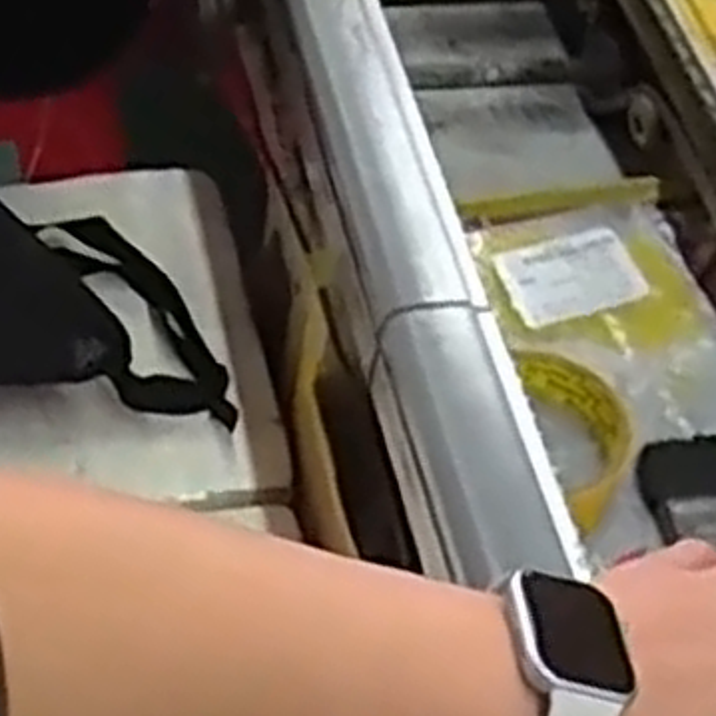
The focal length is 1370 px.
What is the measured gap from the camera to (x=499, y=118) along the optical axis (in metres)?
0.86

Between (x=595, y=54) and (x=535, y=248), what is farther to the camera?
(x=595, y=54)

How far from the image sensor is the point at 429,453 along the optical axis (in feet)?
1.84

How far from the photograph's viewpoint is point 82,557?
361 mm

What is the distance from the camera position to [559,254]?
75.0 centimetres

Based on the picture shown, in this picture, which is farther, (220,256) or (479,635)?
(220,256)

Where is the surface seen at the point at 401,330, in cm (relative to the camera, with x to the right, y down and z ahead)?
(1.9, -1.2, 59.9)

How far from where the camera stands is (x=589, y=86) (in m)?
0.85

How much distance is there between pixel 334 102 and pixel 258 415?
232 mm

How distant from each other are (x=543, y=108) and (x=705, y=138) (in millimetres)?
154

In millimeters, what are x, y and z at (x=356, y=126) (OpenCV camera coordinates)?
(-1, -112, 674)

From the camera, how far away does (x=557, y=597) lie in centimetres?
43.1

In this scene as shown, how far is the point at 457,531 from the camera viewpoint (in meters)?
0.54

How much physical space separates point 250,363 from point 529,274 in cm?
21.1

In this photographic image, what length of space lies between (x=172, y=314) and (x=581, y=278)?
27.5cm

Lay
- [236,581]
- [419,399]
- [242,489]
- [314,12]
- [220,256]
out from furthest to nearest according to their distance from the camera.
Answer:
[220,256], [242,489], [314,12], [419,399], [236,581]

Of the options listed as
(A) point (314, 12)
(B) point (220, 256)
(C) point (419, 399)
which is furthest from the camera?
(B) point (220, 256)

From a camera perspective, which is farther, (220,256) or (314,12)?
(220,256)

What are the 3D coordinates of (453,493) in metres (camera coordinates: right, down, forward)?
(0.038, 0.054, 0.547)

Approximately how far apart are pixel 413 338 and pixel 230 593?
0.789ft

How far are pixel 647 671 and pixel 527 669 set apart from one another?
0.05 meters

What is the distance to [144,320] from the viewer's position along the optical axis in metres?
0.86

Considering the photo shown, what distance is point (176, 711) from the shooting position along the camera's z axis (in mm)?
367
